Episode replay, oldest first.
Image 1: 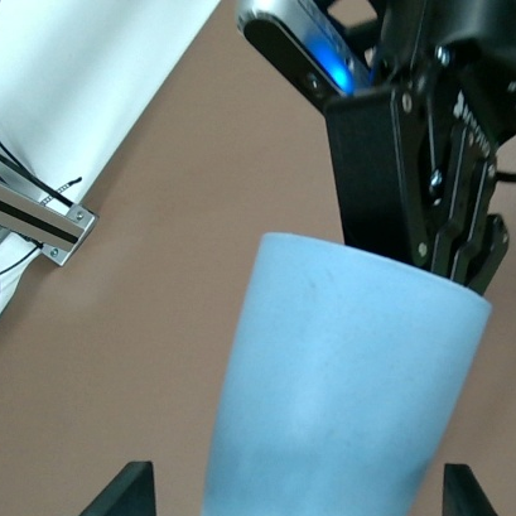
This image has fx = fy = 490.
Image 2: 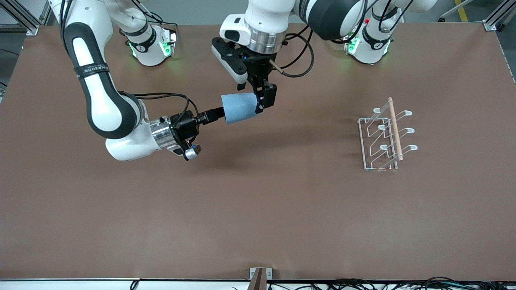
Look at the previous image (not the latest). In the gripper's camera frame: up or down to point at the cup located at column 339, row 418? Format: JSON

{"result": "up"}

